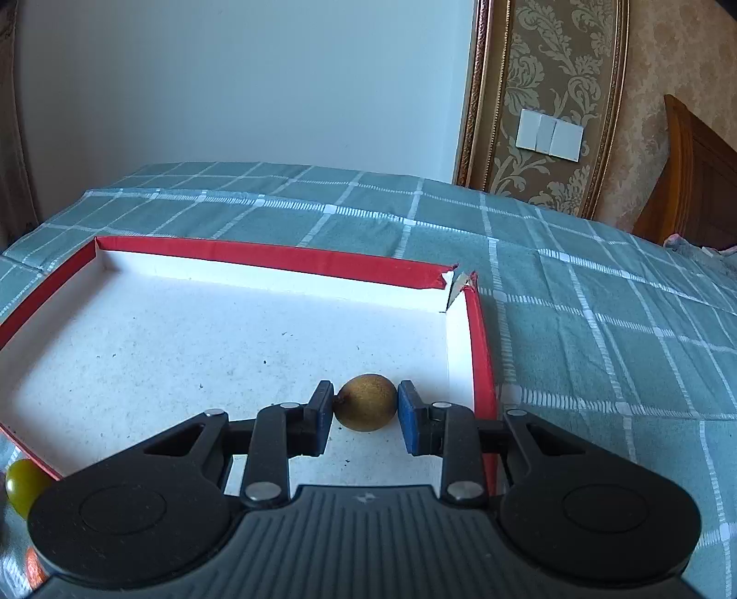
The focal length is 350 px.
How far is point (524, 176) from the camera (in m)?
0.684
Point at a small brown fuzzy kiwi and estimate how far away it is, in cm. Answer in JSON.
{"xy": [364, 404], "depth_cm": 13.4}
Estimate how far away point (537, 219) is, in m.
0.426
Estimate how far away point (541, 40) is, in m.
0.489
